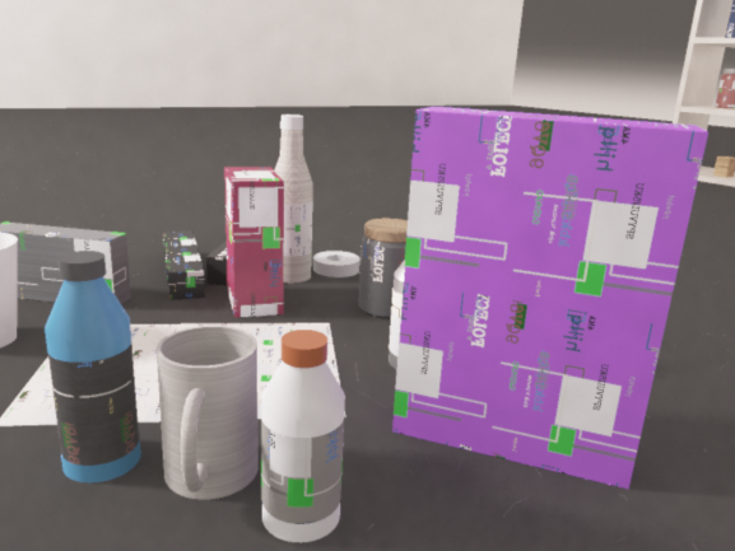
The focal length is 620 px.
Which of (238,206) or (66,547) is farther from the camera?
(238,206)

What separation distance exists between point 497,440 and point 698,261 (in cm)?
77.4

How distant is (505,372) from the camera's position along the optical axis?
0.488 m

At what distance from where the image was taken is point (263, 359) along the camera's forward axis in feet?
2.154

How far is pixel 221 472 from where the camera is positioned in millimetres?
443

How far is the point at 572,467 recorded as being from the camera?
1.616ft

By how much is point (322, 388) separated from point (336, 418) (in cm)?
2.2

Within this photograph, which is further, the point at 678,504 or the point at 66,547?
the point at 678,504

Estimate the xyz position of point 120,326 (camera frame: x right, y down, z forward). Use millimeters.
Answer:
(-176, 36, 438)

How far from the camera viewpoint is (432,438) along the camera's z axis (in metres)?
0.528

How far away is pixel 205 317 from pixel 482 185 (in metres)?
0.430

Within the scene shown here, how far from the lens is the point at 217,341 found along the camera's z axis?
479 millimetres

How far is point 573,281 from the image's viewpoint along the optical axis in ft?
1.473

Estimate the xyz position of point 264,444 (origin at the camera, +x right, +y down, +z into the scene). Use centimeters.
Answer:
(-6.7, 11.0, 40.3)

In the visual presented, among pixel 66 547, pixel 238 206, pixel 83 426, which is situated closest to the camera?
pixel 66 547

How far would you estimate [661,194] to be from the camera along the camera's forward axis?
413mm

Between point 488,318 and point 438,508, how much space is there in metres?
0.145

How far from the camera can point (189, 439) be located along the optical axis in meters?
0.390

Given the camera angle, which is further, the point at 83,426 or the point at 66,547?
the point at 83,426

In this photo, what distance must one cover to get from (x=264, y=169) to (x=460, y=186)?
38.8cm

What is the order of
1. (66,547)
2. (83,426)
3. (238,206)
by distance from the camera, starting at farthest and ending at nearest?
(238,206) → (83,426) → (66,547)

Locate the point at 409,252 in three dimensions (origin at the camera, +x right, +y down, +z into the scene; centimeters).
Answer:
(3.3, -1.8, 48.5)

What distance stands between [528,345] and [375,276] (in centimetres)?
31.0
